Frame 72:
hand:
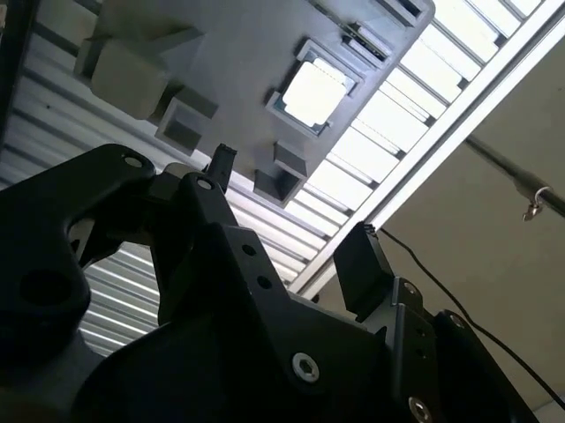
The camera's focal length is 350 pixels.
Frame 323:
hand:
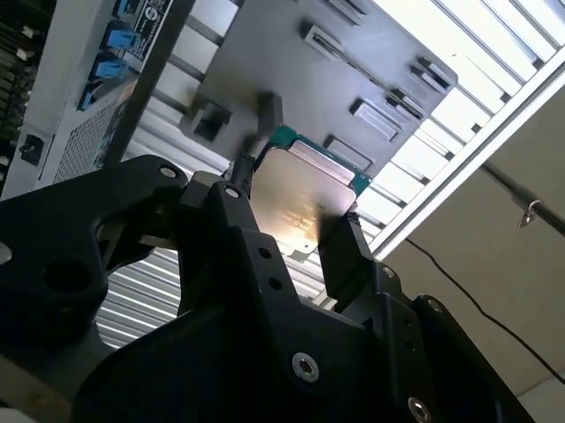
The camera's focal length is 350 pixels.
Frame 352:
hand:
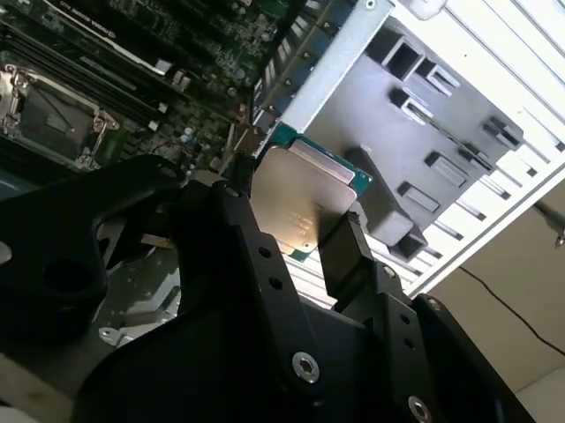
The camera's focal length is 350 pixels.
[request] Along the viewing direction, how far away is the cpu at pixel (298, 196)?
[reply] 141 millimeters
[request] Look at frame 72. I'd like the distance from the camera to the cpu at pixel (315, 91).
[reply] 284 millimeters
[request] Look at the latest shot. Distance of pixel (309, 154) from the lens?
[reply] 132 millimeters
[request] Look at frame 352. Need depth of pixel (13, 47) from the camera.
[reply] 304 millimeters
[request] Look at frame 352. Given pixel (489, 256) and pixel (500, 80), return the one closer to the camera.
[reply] pixel (500, 80)
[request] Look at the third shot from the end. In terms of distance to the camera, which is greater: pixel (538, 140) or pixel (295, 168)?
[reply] pixel (538, 140)
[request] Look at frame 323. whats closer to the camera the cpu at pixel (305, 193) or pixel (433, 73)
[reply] the cpu at pixel (305, 193)
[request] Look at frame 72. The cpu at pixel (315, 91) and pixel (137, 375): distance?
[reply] 265 millimeters
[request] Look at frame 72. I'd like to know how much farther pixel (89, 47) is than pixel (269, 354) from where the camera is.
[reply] 181 millimeters
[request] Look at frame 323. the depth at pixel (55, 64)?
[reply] 180 millimeters
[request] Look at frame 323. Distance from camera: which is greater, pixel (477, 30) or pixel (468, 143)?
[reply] pixel (468, 143)
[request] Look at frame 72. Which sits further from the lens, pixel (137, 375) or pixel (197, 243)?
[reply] pixel (197, 243)
